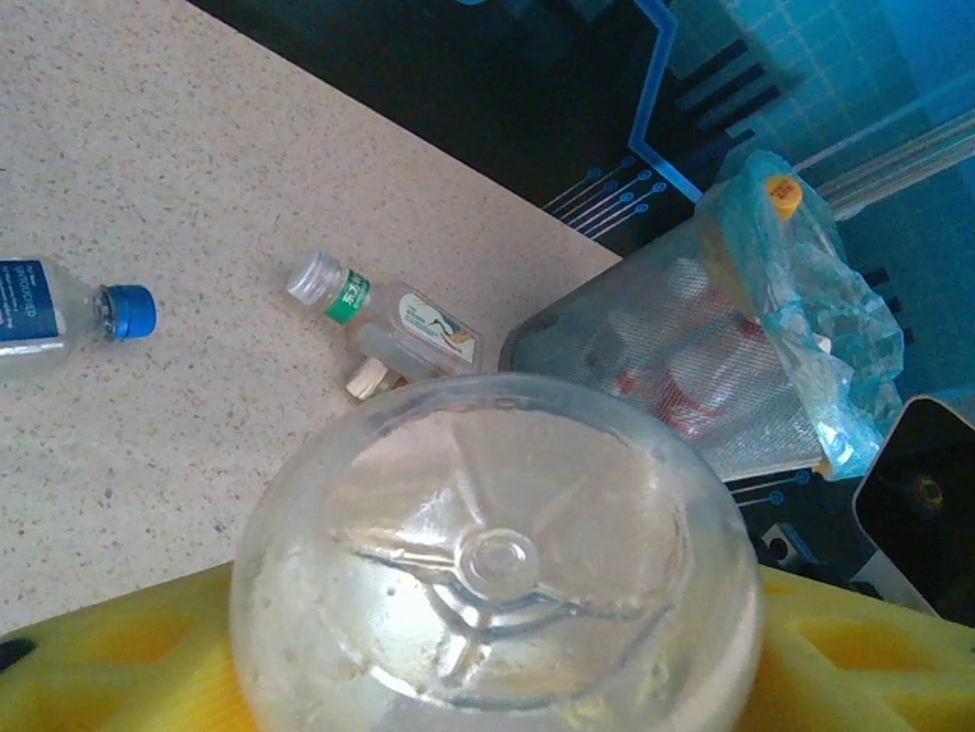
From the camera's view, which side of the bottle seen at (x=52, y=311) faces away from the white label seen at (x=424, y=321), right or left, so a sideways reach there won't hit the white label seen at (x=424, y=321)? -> left
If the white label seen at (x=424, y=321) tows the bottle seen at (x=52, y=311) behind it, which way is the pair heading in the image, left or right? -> right
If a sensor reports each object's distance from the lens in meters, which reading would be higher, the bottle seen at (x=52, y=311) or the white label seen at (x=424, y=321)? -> the white label
